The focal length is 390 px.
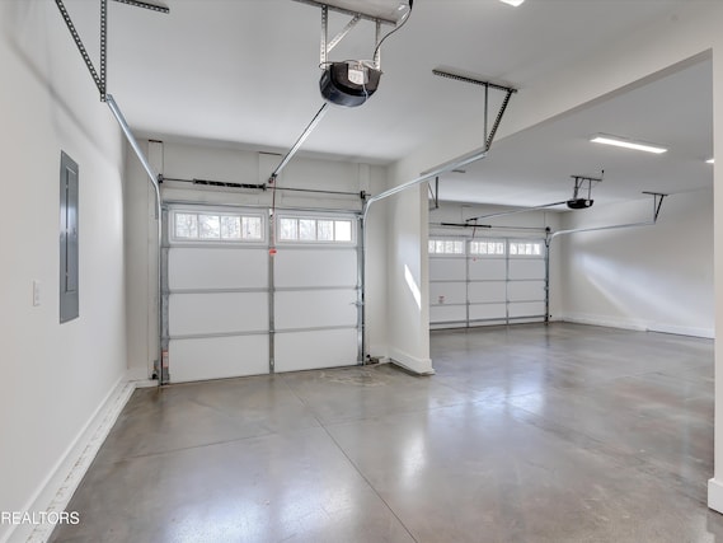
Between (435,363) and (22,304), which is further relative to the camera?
(435,363)

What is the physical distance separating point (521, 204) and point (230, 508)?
8.11 m

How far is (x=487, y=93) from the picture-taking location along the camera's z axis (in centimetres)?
326

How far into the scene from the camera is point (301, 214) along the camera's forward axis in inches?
208

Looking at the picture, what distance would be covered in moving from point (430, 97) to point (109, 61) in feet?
8.09

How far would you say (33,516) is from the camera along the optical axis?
1936mm

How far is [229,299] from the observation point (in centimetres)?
495

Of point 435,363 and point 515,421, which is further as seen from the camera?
point 435,363

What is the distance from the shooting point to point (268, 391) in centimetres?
432

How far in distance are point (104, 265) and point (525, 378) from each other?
4.65 meters

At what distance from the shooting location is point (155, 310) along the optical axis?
464 cm

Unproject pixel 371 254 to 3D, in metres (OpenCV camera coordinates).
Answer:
(0.15, -0.24, 5.62)

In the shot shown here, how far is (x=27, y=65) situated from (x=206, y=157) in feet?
9.72

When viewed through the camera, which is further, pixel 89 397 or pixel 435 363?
pixel 435 363

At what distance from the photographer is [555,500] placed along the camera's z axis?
7.20 ft

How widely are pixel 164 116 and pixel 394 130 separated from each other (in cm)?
230

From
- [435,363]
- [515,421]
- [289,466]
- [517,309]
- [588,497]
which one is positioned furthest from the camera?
[517,309]

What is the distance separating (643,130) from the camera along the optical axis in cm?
398

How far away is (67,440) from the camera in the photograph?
2.49m

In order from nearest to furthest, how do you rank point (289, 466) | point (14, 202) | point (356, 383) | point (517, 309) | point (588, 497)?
point (14, 202), point (588, 497), point (289, 466), point (356, 383), point (517, 309)

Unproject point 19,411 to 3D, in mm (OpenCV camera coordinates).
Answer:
(-1539, 631, 1798)

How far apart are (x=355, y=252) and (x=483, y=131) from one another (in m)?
2.49

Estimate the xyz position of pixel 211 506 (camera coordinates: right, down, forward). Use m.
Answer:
(-0.83, 1.31, 2.20)
